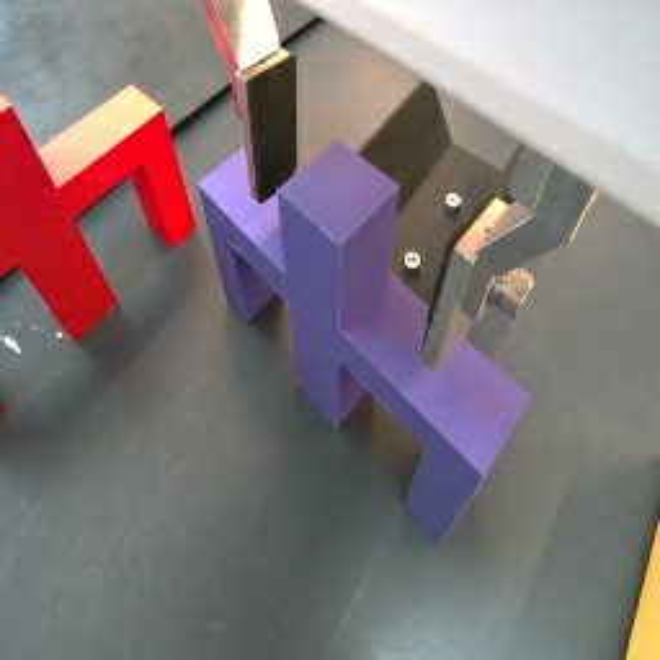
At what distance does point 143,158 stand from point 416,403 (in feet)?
0.590

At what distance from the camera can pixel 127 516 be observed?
19.1 centimetres

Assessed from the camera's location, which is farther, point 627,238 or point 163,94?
point 163,94

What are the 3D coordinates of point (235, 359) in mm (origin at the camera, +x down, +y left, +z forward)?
(11, 49, 228)

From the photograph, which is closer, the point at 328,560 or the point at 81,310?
the point at 328,560

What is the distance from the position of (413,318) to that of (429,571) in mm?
88

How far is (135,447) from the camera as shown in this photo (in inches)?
8.13

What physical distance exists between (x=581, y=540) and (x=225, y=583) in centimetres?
16.2

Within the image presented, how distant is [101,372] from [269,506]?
114 millimetres

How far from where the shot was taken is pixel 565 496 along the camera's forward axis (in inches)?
7.53

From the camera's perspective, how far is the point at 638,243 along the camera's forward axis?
0.260 metres

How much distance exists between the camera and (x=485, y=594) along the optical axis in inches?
6.85

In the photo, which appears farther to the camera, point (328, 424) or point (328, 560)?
point (328, 424)

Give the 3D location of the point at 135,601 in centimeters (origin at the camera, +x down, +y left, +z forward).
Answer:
(8.9, 8.2, 17.5)

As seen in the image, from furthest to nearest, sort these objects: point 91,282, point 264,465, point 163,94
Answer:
point 163,94 → point 91,282 → point 264,465

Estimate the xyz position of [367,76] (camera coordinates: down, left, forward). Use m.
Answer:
(-0.167, -0.039, 0.349)

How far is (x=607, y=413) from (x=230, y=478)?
19.6 cm

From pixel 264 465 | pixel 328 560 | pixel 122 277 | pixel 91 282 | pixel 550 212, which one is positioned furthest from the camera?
pixel 122 277

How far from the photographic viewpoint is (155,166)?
23.1cm

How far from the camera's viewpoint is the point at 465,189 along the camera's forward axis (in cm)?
27.4

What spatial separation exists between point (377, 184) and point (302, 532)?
0.121m

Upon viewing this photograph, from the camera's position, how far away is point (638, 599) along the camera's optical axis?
170 mm

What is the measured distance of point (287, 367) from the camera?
0.225 meters
